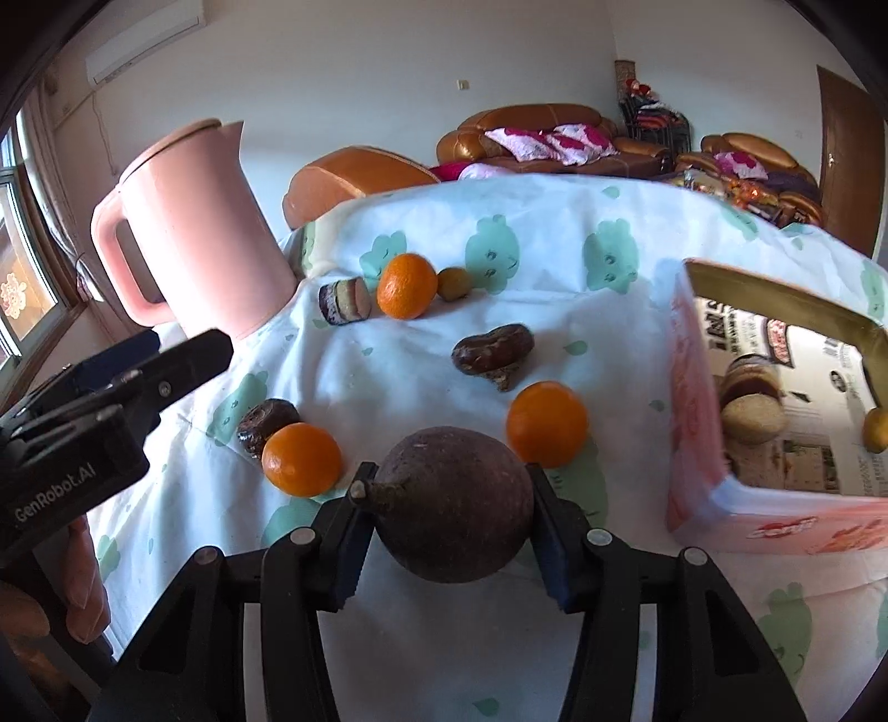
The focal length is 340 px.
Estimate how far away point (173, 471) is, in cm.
17.4
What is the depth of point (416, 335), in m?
0.22
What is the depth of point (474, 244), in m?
0.25
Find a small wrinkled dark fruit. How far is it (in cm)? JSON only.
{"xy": [267, 422], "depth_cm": 16.2}
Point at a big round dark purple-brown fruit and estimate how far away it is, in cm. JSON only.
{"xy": [454, 503], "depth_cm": 8.4}
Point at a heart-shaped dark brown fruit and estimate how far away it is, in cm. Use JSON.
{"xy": [493, 351], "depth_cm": 16.0}
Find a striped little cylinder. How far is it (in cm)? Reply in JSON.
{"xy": [344, 300], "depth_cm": 23.4}
